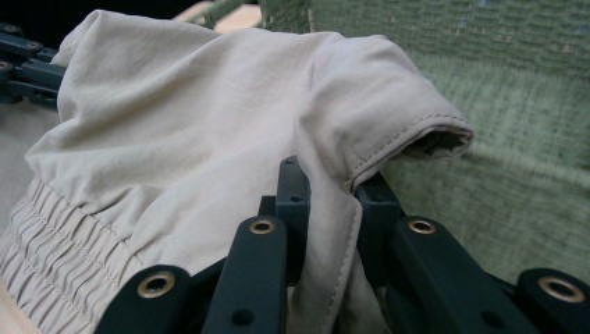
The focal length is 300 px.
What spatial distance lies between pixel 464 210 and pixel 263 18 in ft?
1.113

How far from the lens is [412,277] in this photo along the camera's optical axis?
63mm

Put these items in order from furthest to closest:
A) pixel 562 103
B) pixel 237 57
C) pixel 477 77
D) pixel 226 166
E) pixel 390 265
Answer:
pixel 477 77, pixel 562 103, pixel 237 57, pixel 226 166, pixel 390 265

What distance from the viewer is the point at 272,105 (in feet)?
0.467

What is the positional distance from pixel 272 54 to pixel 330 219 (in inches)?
3.93

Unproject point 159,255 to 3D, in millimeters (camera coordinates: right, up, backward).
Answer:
(-48, -32, -108)

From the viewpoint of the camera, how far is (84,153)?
15.4cm

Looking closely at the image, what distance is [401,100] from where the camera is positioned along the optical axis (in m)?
0.080

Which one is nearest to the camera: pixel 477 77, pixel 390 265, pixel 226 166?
pixel 390 265

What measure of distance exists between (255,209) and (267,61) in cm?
7.5

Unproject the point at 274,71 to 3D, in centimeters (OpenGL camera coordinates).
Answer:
(-0.9, 4.5, -14.5)

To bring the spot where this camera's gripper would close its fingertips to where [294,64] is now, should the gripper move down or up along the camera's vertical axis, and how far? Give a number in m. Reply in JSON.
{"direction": "up", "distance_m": 0.055}

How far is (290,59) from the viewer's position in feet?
0.475

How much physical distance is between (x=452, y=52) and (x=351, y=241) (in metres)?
0.370

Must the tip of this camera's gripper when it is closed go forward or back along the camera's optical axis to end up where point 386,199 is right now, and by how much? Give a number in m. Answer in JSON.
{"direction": "back", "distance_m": 0.035}

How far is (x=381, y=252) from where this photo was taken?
0.079 metres

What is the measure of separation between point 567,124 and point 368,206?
314 mm

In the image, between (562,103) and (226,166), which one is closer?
(226,166)

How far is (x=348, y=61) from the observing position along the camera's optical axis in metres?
0.094

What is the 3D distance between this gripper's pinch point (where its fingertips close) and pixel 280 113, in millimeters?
43

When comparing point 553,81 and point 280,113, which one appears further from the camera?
point 553,81

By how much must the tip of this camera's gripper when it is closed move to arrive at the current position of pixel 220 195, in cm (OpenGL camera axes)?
(-3.8, -0.5, -0.6)

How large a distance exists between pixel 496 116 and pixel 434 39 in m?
0.125

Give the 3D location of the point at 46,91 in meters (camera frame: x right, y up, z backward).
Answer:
(-0.133, 0.040, -0.160)

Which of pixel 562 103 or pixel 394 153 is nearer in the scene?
pixel 394 153

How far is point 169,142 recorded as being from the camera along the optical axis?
0.159 m

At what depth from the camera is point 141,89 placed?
0.159 metres
